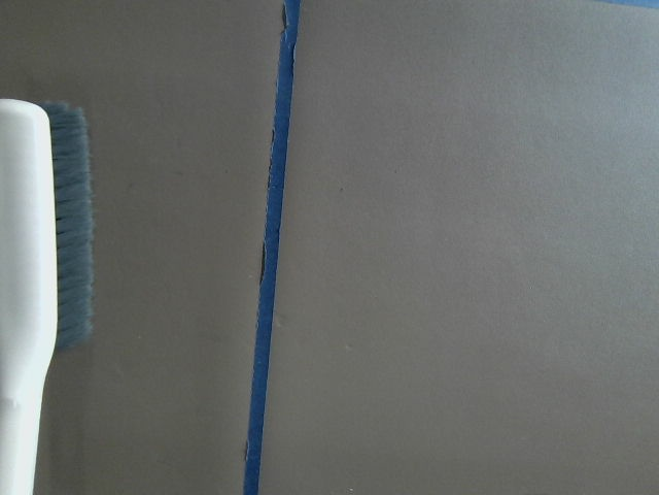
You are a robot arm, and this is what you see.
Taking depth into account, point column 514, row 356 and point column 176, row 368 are 23 centimeters apart.
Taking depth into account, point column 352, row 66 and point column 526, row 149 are 12 centimeters apart.
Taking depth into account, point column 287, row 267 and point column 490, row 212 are 14 centimeters apart.
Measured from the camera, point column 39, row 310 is 27 centimeters away.
